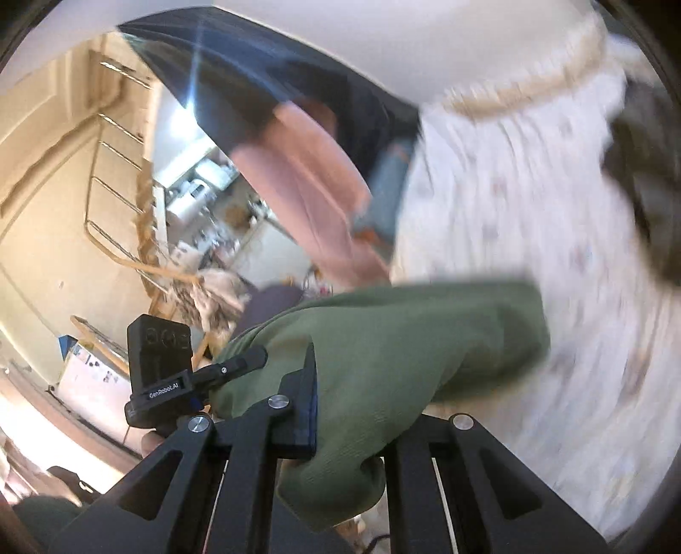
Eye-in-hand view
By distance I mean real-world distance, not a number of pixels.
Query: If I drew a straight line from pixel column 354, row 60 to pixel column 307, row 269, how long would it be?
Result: I'd say 219.6 cm.
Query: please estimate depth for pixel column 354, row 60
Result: Somewhere near 121.5 cm.
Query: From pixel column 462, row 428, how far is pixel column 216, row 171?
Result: Around 349.7 cm.
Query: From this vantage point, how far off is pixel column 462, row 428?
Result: I'd estimate 6.7 cm.
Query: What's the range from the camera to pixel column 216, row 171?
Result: Estimated at 287.8 cm.
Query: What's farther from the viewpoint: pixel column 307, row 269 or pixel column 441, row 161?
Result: Pixel column 307, row 269 is the farther one.
